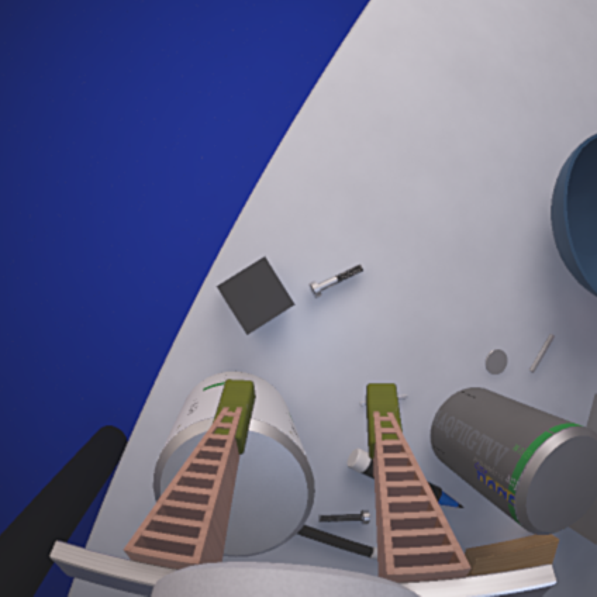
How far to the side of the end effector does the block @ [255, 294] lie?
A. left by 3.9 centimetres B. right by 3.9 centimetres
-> A
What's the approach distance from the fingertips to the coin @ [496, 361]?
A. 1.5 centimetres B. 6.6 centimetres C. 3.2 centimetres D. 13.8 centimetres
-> D
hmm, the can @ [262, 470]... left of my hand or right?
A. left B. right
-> A
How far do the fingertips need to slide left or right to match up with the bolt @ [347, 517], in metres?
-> right by 0.016 metres
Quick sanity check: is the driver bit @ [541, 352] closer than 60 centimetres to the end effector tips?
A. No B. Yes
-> B
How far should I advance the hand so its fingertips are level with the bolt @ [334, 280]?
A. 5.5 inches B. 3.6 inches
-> A
